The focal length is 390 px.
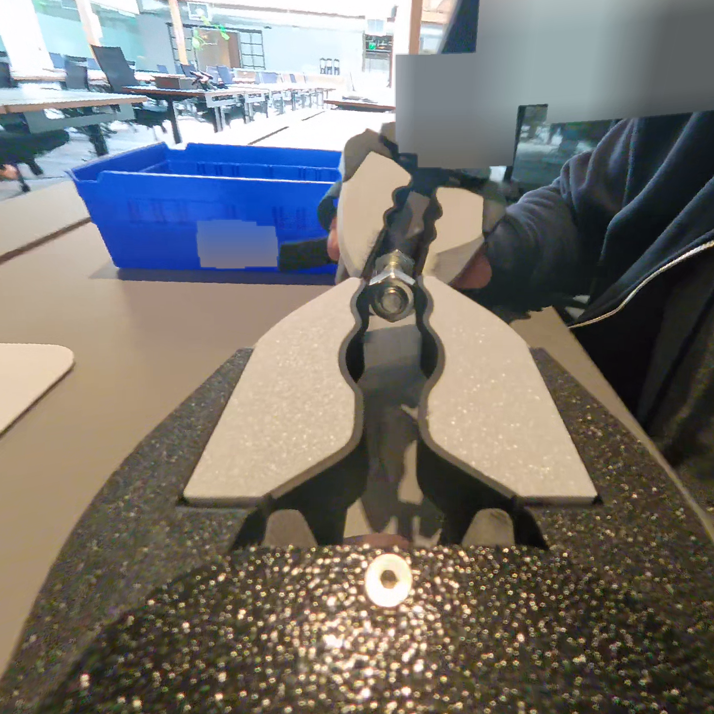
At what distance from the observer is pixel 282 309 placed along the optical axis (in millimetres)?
375

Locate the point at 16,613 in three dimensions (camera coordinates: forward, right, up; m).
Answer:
(0.181, -0.133, -0.099)

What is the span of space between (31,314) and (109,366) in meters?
0.122

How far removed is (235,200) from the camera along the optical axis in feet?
1.247

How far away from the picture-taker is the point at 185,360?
311 millimetres

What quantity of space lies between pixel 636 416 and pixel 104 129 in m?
6.385

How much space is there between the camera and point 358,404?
80 mm

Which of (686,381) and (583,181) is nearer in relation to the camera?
(686,381)

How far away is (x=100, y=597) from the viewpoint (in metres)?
0.058

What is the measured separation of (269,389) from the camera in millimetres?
85

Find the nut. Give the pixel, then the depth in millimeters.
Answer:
(390, 277), 129 millimeters

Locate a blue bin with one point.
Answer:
(210,204)

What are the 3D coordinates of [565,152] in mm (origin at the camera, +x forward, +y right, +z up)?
(2406, 1433, 1414)

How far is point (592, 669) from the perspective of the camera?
0.044 meters

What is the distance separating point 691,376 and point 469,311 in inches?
9.68

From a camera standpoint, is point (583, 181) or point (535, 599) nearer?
point (535, 599)

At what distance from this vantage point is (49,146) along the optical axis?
2326mm

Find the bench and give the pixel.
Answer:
[130,330]

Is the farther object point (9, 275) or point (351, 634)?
point (9, 275)

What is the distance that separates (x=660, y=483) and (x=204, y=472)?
7.6 centimetres
